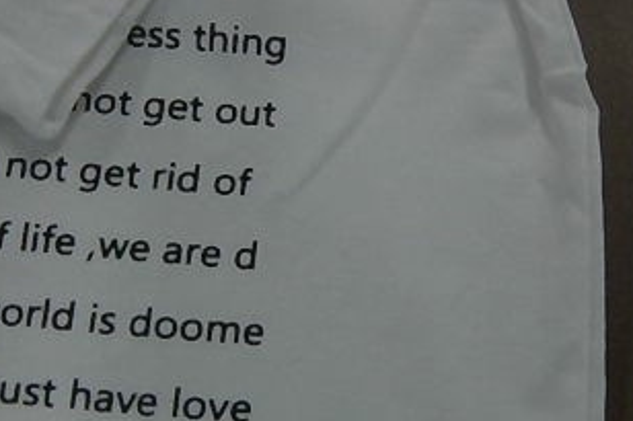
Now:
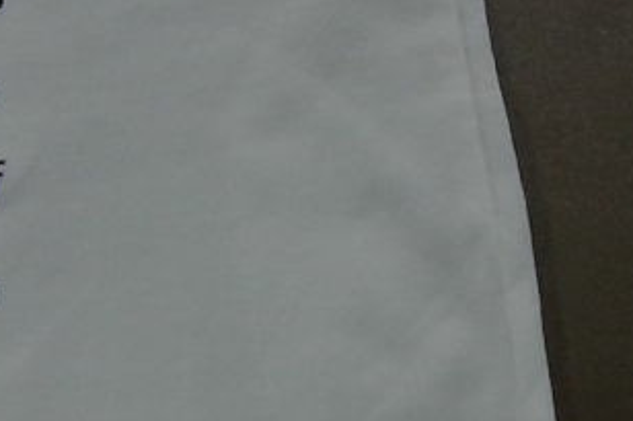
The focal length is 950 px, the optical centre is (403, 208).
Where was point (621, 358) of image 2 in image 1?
out of view
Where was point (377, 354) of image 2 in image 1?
out of view
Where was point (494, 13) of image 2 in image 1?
out of view
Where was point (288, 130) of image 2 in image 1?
out of view
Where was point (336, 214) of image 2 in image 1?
out of view
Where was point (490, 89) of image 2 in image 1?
out of view
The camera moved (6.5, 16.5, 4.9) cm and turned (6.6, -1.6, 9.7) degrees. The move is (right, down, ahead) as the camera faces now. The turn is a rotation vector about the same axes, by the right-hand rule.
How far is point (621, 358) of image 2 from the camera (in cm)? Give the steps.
In image 1: out of view, so can't triangulate
Estimated depth ≈ 17.7 cm
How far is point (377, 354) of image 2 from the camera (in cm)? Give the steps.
In image 1: out of view, so can't triangulate
Estimated depth ≈ 17.9 cm
